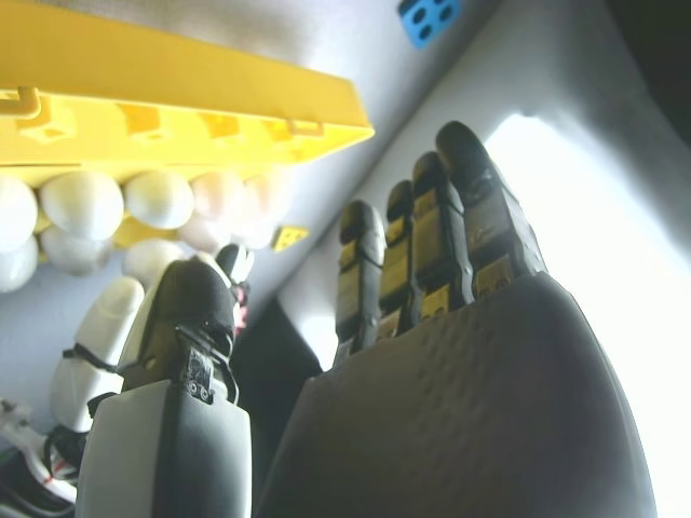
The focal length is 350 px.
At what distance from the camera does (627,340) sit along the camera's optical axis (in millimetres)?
360

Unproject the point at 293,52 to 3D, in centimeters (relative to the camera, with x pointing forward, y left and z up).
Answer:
(25.8, 5.6, 16.2)

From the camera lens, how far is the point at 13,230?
0.606ft

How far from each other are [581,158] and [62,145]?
368mm

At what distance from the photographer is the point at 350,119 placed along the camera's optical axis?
23.8cm

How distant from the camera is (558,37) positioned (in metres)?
0.303

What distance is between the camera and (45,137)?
161 millimetres

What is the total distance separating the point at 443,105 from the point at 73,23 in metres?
0.336

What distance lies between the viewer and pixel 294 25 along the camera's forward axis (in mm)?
239

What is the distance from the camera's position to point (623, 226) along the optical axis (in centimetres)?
31.4

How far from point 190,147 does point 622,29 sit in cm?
36.7

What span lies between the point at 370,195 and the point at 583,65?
0.880 feet

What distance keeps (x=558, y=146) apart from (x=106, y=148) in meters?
0.339

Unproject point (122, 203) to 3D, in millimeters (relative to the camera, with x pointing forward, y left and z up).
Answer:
(229, 160, 46)

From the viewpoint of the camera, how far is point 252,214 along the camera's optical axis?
31.3 centimetres

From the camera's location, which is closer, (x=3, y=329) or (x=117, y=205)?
(x=117, y=205)

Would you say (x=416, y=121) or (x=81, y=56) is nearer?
(x=81, y=56)

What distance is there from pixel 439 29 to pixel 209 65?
226 mm

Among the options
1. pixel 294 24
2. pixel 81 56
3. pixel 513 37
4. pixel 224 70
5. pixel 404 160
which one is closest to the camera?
pixel 81 56

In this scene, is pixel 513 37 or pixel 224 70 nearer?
pixel 224 70

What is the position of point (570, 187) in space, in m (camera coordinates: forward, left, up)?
(0.320, -0.181, 0.079)

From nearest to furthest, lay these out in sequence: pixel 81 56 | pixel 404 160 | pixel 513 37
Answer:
pixel 81 56 → pixel 513 37 → pixel 404 160

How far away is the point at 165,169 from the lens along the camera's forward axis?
244 mm
